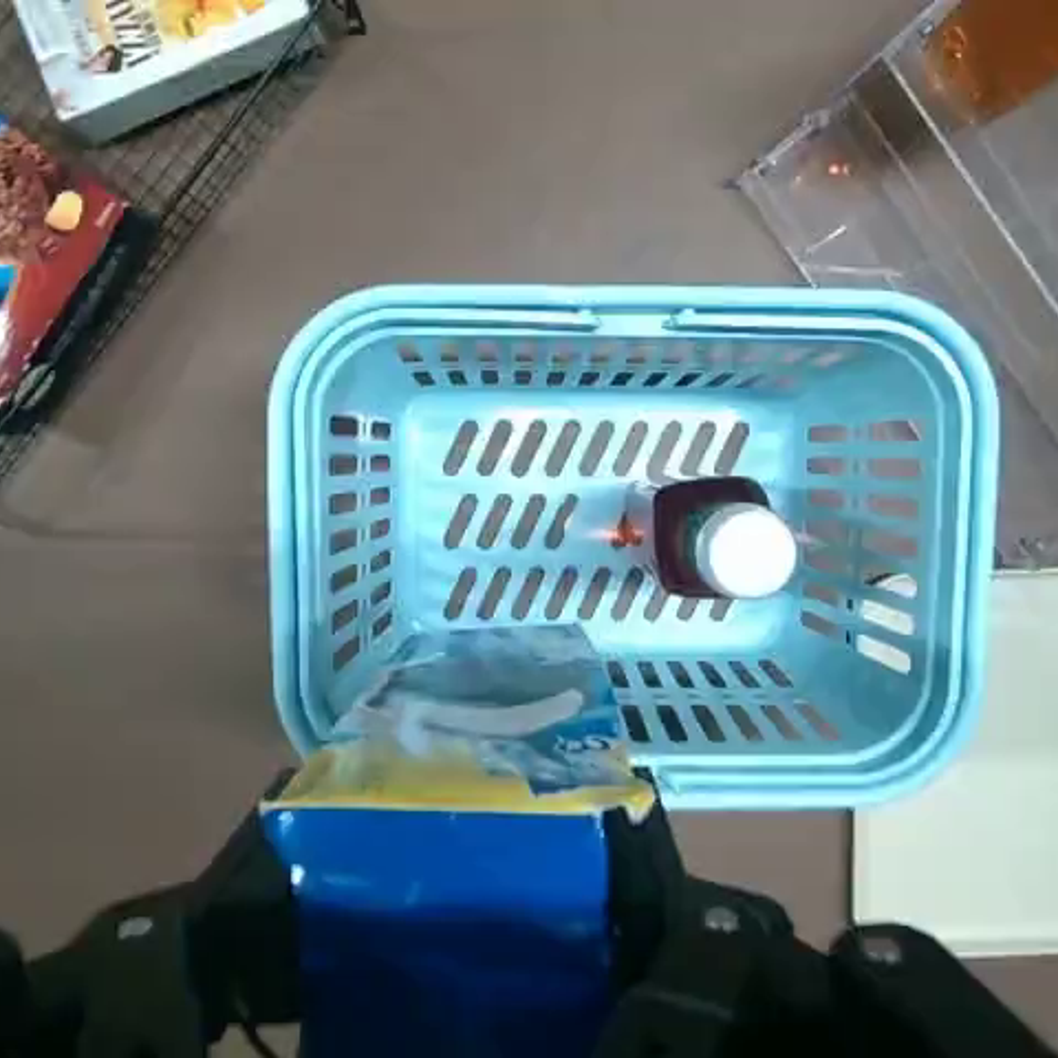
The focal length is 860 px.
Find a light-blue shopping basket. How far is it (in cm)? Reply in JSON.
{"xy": [463, 430], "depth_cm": 54.5}
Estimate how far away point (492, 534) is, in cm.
55.2
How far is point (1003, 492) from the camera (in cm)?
55.3
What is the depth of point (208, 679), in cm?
56.4
